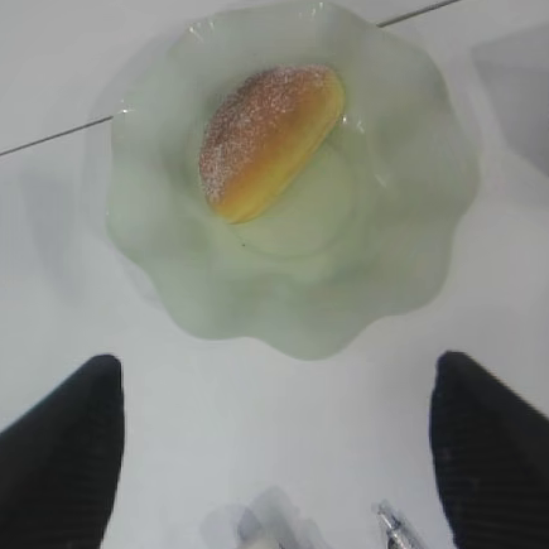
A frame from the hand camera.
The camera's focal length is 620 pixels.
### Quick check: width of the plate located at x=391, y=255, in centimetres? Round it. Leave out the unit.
21

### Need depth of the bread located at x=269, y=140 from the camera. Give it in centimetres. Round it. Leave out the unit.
36

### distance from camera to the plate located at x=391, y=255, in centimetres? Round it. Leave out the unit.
39

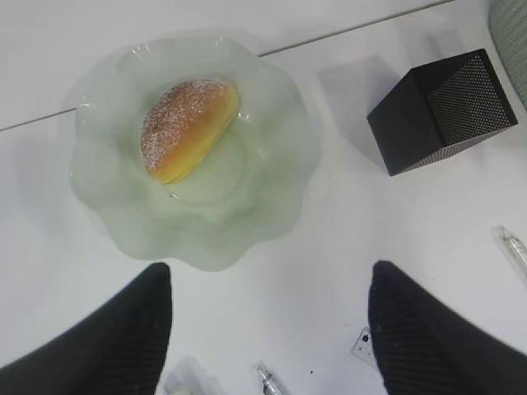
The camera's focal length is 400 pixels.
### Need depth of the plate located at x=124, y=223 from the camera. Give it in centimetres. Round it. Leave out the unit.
35

